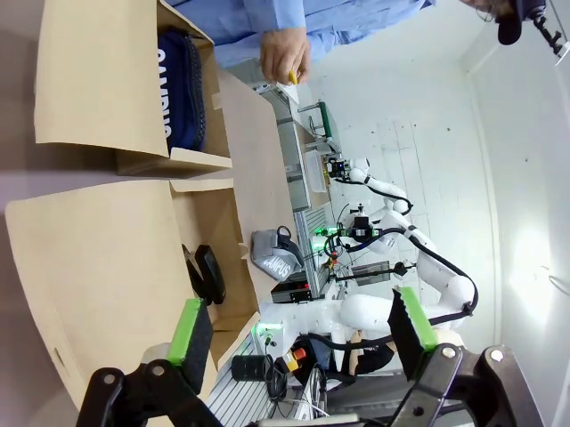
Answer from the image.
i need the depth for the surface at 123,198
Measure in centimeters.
approx. 27.5 cm
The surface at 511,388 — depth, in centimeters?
approx. 6.9 cm
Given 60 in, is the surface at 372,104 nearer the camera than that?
no
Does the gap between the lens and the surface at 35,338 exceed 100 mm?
yes
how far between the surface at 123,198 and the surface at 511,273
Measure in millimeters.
approx. 3589 mm
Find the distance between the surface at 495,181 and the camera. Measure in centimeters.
approx. 289.4 cm
